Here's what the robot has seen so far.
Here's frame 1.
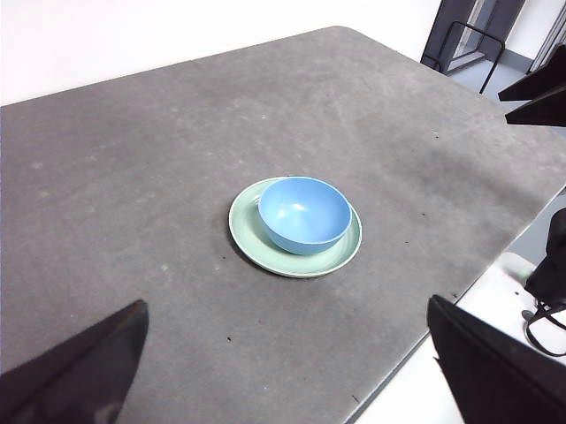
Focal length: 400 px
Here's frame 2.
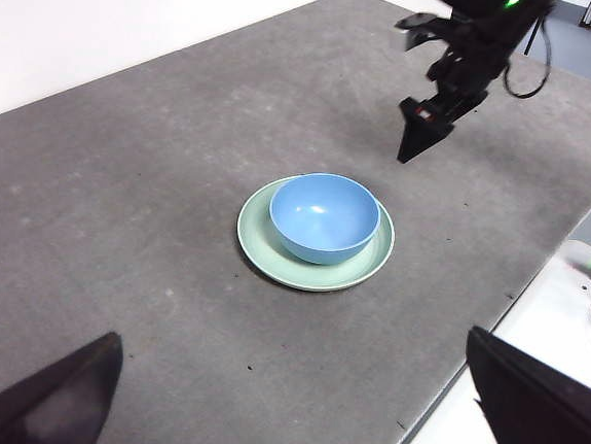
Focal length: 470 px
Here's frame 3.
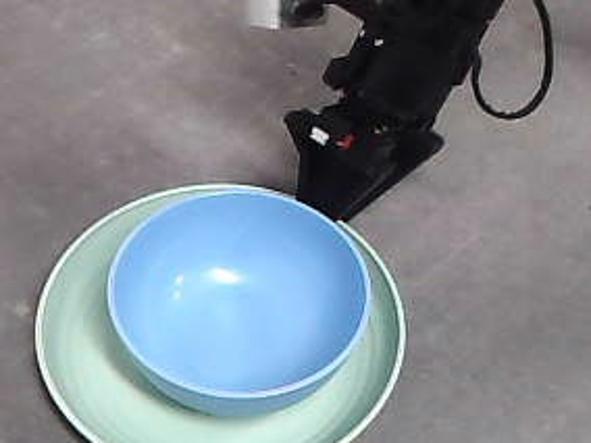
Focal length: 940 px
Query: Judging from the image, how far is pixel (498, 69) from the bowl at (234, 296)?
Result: 0.292 meters
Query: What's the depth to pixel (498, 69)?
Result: 0.708 meters
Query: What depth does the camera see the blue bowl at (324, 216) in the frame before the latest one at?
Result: 0.622 meters
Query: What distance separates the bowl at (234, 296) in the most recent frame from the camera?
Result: 0.545 meters
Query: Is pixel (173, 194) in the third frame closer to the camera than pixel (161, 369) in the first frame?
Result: Nope
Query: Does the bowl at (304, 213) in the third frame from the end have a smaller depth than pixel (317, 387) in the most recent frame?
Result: Nope
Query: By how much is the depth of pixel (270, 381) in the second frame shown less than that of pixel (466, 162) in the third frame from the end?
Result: 0.336 meters
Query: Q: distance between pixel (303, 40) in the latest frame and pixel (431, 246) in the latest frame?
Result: 0.215 meters
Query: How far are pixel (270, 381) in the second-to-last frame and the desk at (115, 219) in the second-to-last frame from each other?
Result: 0.311 meters
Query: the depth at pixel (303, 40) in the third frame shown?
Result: 0.718 meters
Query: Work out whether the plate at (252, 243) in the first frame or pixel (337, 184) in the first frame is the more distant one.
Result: Pixel (337, 184) in the first frame
